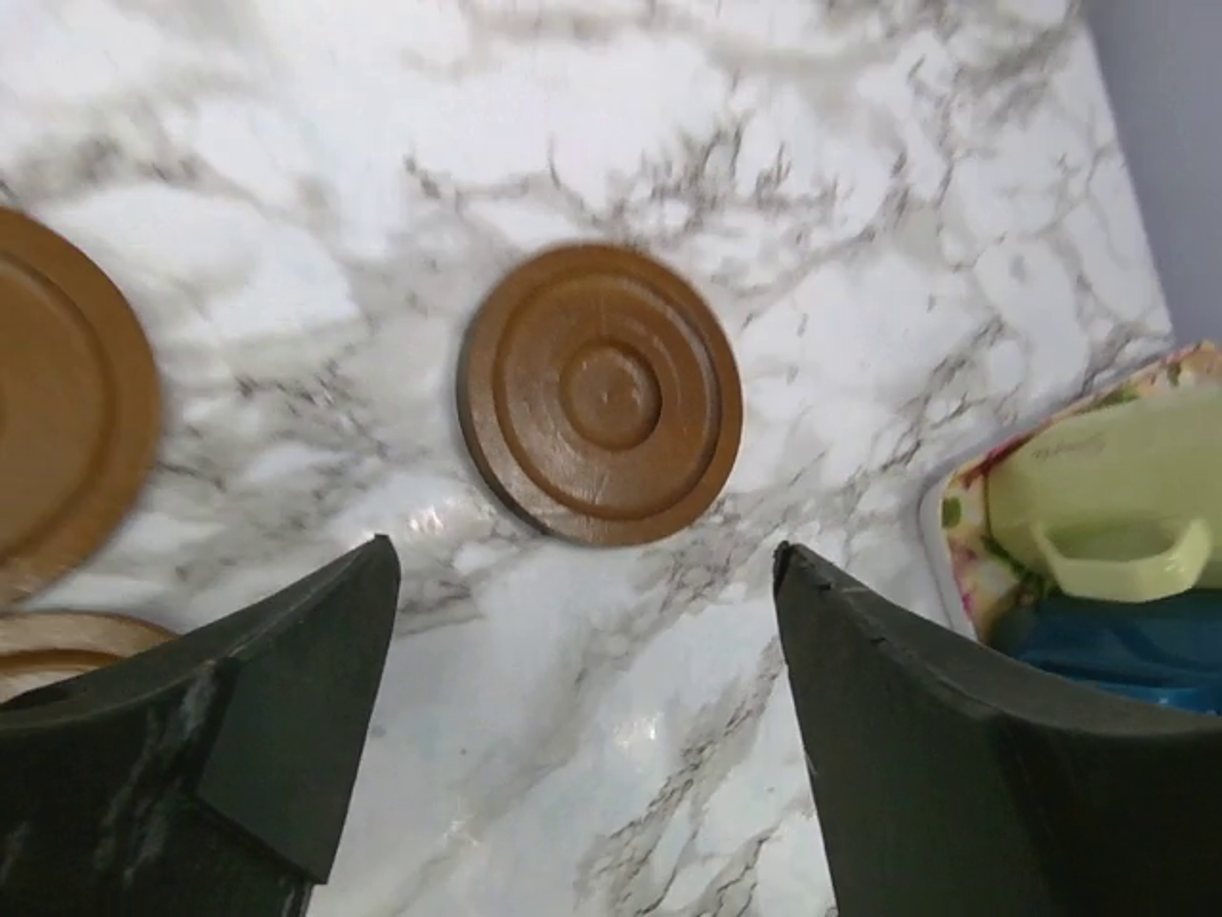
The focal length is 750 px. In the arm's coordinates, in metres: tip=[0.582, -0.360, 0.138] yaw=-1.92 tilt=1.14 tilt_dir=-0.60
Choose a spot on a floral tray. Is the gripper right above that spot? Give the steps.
Floral tray: at (982, 581)
Where the gripper would land: (443, 584)
Gap right in the picture ≈ 0.258 m
Gap up in the picture ≈ 0.007 m
Picture right, in the arm's axes = (cos(yaw), sin(yaw)) = (cos(-1.92), sin(-1.92)) = (-0.342, -0.940)
Picture up, in the arm's axes = (-sin(yaw), cos(yaw)) = (0.940, -0.342)
Move = gap right × picture right + gap up × picture up = 0.258 × (-0.342, -0.940) + 0.007 × (0.940, -0.342) = (-0.082, -0.245) m
Goal = tip + move = (0.582, -0.360) + (-0.082, -0.245) = (0.500, -0.605) m
Distance to move = √((-0.082)² + (-0.245)²) = 0.258 m
Lined up (within 0.02 m)? 0.258 ≥ 0.02, so no
